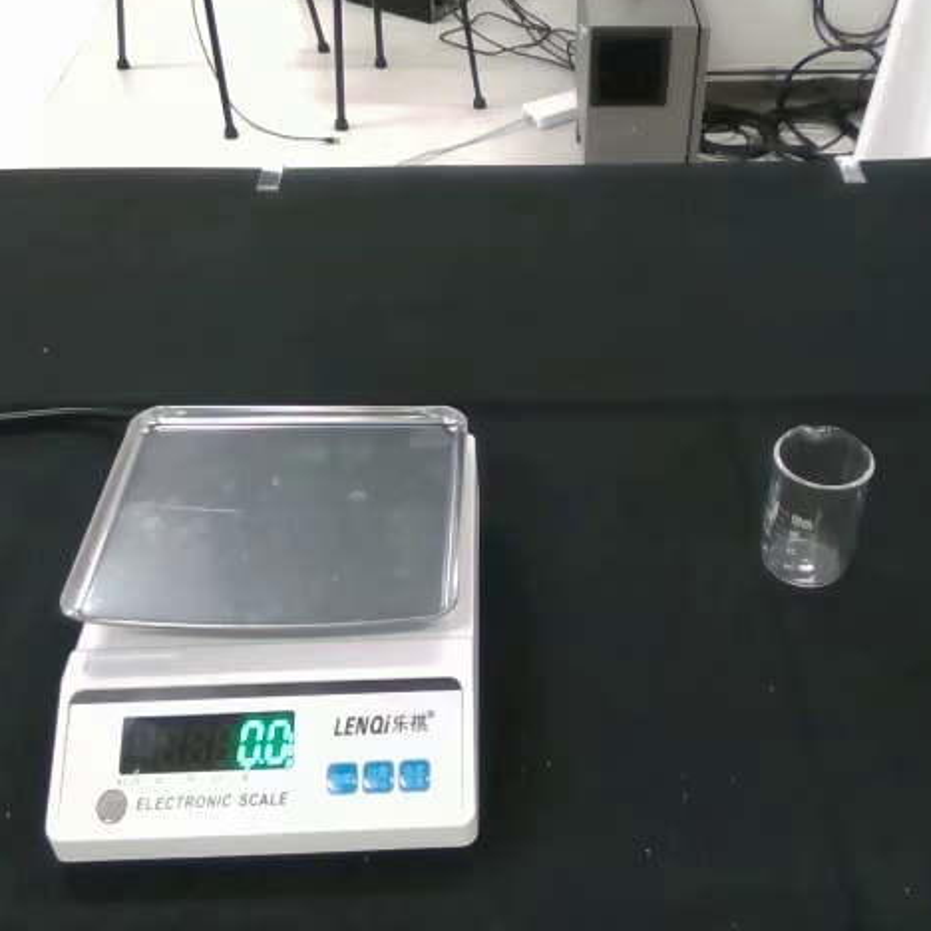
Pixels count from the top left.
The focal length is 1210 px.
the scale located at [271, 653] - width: 186 mm.
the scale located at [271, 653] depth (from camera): 571 mm.
